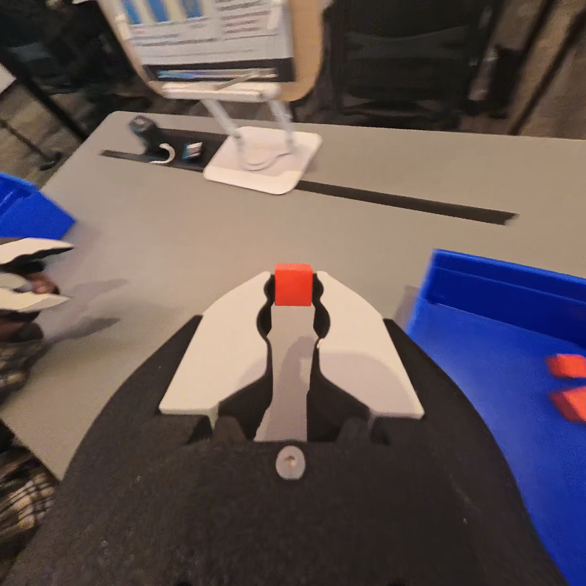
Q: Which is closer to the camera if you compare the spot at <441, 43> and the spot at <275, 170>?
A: spot at <275, 170>
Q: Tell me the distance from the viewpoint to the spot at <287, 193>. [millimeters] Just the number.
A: 470
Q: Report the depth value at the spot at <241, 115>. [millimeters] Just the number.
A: 1916
